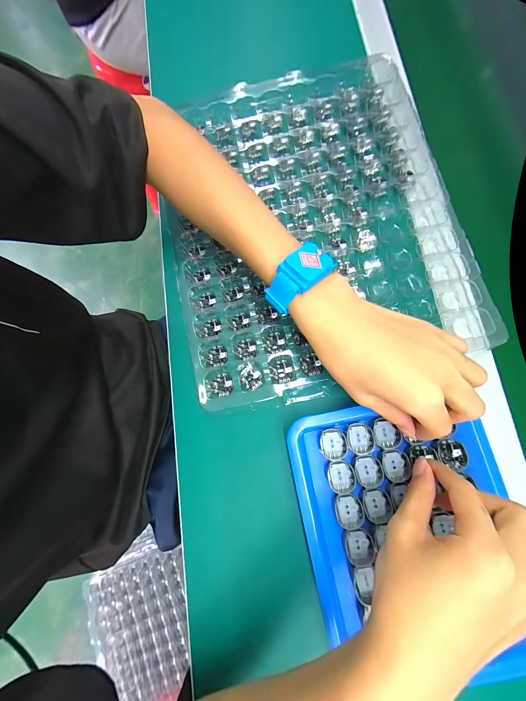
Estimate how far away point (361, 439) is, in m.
0.238
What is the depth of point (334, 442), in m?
0.239
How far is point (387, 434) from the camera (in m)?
0.237
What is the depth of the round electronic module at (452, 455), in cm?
23.2
